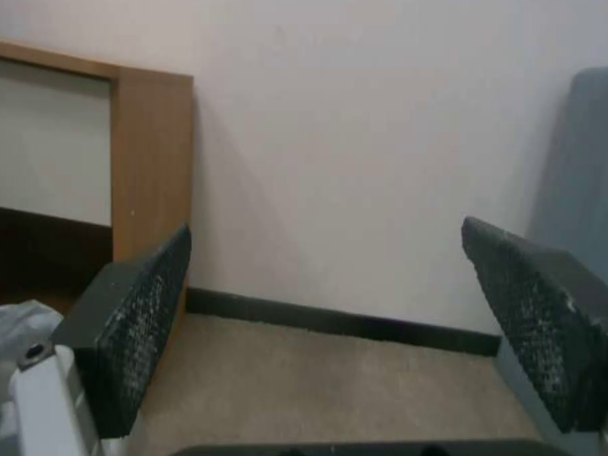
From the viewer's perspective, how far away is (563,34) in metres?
0.731

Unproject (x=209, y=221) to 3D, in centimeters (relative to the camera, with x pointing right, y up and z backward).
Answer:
(-23.8, 1.3, -81.1)

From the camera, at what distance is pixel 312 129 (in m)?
0.772

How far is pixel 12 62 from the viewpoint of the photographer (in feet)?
1.312

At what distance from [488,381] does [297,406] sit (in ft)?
1.772

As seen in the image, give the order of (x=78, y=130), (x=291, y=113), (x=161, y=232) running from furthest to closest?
(x=291, y=113)
(x=161, y=232)
(x=78, y=130)

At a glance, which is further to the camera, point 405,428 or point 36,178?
point 405,428

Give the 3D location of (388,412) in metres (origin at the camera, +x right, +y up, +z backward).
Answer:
(0.185, -0.303, -0.716)

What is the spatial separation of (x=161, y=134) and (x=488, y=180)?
76.2cm

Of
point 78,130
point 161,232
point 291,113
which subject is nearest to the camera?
point 78,130

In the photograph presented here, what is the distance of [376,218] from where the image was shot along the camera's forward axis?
2.734 feet

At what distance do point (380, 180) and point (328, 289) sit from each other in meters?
0.255

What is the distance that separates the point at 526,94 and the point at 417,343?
1.783 ft

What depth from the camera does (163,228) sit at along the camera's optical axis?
630 millimetres

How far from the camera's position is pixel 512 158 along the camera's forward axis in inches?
31.75

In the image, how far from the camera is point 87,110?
1.372 ft

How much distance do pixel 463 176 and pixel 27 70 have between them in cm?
85.9

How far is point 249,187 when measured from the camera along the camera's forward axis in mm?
797

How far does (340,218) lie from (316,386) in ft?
1.007

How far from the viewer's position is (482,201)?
0.837 metres

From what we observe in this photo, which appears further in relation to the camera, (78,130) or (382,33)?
(382,33)

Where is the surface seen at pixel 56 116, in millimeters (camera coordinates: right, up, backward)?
(-327, 111, -418)

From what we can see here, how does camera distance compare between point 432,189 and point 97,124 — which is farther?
point 432,189
